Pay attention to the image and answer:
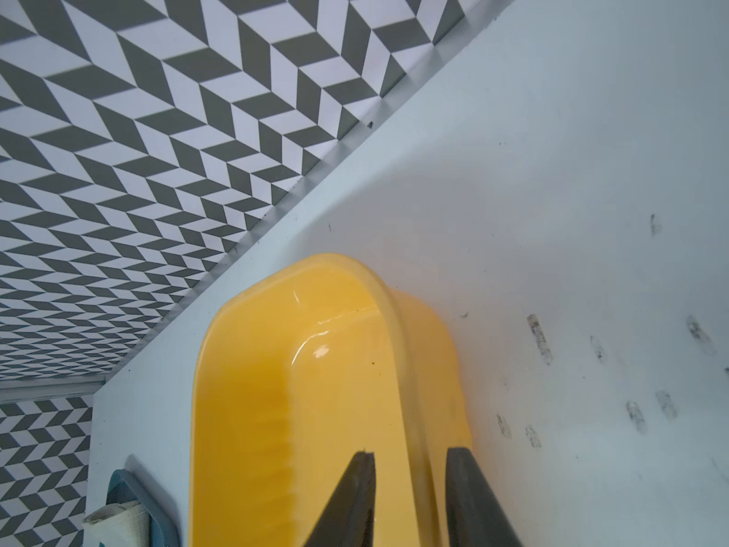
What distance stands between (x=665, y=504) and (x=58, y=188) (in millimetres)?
373

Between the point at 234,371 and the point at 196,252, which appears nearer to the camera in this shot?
the point at 234,371

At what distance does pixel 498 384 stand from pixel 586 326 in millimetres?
45

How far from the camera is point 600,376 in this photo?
120 millimetres

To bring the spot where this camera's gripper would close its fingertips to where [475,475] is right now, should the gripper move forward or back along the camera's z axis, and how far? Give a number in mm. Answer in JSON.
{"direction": "back", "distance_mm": 24}

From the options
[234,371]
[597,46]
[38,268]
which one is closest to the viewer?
[597,46]

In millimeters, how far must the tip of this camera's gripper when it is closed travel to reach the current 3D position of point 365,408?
88

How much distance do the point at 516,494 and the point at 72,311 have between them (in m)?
0.495

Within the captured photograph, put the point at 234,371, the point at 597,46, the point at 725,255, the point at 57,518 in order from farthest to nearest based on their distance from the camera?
the point at 57,518, the point at 234,371, the point at 597,46, the point at 725,255

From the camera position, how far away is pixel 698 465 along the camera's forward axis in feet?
0.325

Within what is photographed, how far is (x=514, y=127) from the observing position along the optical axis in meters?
0.161

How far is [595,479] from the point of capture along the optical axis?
0.115 metres

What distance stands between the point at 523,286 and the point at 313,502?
0.568 ft

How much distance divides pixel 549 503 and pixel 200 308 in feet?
1.191

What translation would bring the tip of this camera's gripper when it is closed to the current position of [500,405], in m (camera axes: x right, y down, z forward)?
(0.055, 0.005, 0.048)

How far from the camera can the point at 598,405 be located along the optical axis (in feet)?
0.390

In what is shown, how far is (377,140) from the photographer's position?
22.6cm

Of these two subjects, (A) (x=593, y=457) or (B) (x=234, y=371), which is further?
(B) (x=234, y=371)

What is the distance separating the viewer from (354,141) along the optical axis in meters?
0.240

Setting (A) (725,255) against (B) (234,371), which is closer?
(A) (725,255)

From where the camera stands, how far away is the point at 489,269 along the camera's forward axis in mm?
157

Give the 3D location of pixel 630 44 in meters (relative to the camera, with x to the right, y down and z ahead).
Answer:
(0.119, -0.095, 0.133)

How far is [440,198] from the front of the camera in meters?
0.184

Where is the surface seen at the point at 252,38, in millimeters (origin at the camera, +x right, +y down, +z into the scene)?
(-61, -120, 174)

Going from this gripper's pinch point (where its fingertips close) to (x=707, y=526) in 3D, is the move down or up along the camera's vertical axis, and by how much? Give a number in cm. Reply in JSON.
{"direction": "down", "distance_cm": 2.7}

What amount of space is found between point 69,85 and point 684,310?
30.4cm

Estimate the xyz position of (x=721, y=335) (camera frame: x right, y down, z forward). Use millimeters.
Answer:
(126, 20, 101)
